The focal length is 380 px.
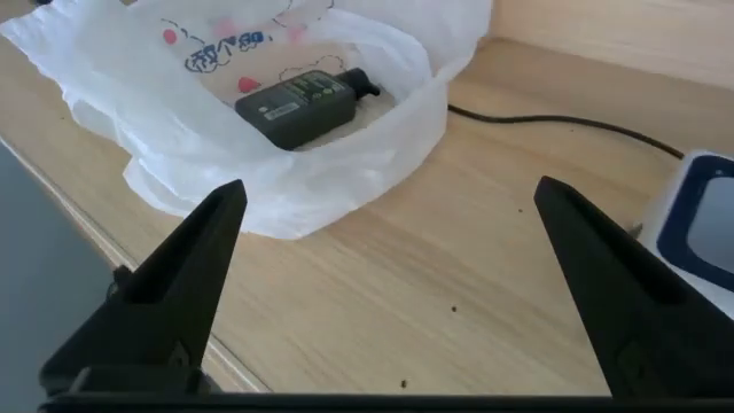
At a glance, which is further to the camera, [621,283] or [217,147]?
[217,147]

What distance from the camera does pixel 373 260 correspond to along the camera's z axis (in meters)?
0.254

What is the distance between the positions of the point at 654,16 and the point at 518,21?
0.465 ft

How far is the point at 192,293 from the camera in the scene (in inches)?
3.18

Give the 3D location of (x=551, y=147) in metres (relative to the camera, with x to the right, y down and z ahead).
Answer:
(0.175, -0.056, 0.349)

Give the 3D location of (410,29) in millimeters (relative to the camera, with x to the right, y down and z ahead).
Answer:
(46, -180, 377)

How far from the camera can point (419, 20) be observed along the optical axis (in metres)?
0.368

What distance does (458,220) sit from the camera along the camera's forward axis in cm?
28.0

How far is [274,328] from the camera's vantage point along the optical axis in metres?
0.218

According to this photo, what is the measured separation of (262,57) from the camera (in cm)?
42.4

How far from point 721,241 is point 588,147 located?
175 mm

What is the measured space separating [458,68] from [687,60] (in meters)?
0.284

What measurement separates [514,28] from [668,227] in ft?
1.228

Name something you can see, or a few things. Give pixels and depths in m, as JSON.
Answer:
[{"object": "dark bottle", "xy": [301, 103], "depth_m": 0.344}]

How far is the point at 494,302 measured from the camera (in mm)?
232

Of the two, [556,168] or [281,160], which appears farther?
[556,168]

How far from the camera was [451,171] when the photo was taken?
1.055ft

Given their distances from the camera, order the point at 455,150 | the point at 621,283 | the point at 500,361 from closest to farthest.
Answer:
the point at 621,283 → the point at 500,361 → the point at 455,150
